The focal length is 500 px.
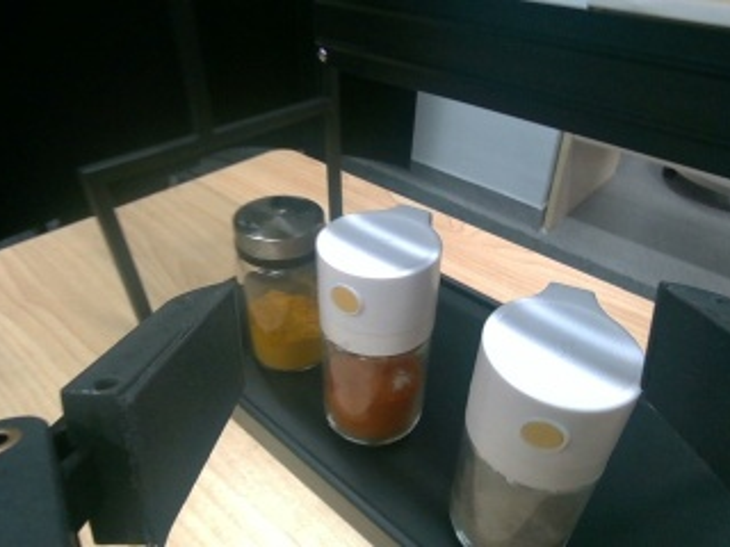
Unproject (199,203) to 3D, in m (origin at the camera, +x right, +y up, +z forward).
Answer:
(-0.122, 0.052, 0.379)

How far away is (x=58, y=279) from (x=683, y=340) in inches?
19.08

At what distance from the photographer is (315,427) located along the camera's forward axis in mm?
307

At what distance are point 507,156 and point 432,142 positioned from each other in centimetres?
35.4

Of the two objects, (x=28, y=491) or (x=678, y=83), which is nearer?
(x=28, y=491)

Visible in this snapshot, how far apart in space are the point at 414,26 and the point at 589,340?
0.235 m

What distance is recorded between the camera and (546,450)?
170 mm

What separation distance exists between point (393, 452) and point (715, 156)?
233mm

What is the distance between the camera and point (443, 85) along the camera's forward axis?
1.056 feet

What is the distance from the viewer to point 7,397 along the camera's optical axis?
0.343m

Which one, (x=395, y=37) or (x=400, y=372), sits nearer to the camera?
(x=400, y=372)

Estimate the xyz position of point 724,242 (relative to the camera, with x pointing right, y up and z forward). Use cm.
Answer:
(128.3, 11.0, 167.3)

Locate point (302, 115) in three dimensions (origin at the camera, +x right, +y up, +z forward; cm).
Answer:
(-4.8, 12.4, 39.4)

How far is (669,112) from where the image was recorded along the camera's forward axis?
0.236m

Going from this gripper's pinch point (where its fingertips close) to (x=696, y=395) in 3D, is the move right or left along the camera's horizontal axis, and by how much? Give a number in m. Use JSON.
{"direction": "right", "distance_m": 0.041}

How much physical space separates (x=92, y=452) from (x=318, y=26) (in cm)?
37.4

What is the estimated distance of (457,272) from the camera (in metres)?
0.457

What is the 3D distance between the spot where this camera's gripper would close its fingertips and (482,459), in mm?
113

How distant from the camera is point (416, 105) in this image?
195.1 centimetres

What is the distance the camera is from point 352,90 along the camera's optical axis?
1.948 m

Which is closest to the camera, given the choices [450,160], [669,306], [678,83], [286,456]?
[669,306]

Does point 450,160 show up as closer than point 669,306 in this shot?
No

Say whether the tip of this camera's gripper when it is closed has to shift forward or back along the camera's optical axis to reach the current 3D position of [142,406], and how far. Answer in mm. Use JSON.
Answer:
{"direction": "back", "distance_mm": 45}

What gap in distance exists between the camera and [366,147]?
2.083 metres

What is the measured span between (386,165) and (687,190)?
1278 mm

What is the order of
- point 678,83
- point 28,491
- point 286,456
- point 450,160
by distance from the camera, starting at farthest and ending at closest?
point 450,160, point 286,456, point 678,83, point 28,491

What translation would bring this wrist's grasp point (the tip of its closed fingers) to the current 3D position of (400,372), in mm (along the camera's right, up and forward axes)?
(1, -43, 137)
